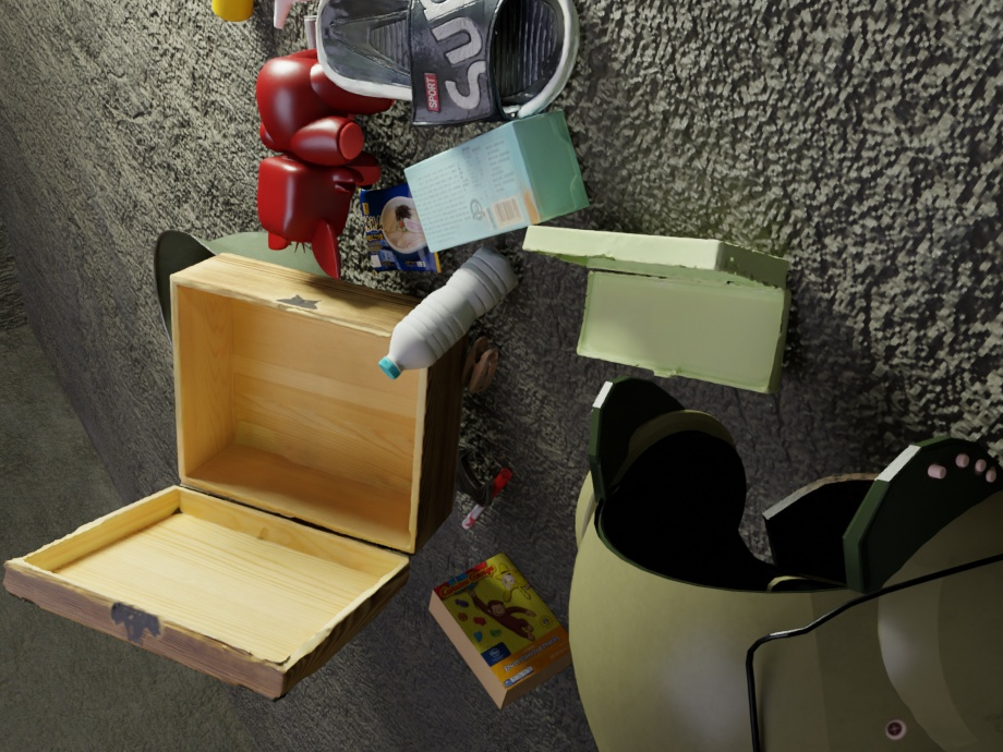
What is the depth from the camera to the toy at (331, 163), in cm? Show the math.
Edge pixels: (313, 50), (278, 250)
Physical size parallel to the image plane: about 18.9 cm
Apparent size = sqrt((313 - 278)^2 + (250 - 50)^2) = 203 px
Focal length: about 1000 px
Distance from the camera = focal length * physical size / apparent size = 1000 * 18.9 / 203 = 93.1 cm
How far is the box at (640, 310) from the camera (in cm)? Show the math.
Edge pixels: (525, 249), (789, 293)
Physical size parallel to the image plane: about 17.6 cm
Apparent size = sqrt((789 - 525)^2 + (293 - 249)^2) = 268 px
Distance from the camera = focal length * physical size / apparent size = 1000 * 17.6 / 268 = 65.7 cm
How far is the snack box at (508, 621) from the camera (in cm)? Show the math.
Edge pixels: (463, 573), (541, 683)
Physical size parallel to the image plane: about 13.6 cm
Apparent size = sqrt((541 - 463)^2 + (683 - 573)^2) = 135 px
Distance from the camera = focal length * physical size / apparent size = 1000 * 13.6 / 135 = 100.7 cm
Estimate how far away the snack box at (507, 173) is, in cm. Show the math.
Edge pixels: (414, 205), (576, 155)
Physical size parallel to the image plane: about 13.3 cm
Apparent size = sqrt((576 - 414)^2 + (205 - 155)^2) = 170 px
Distance from the camera = focal length * physical size / apparent size = 1000 * 13.3 / 170 = 78.2 cm
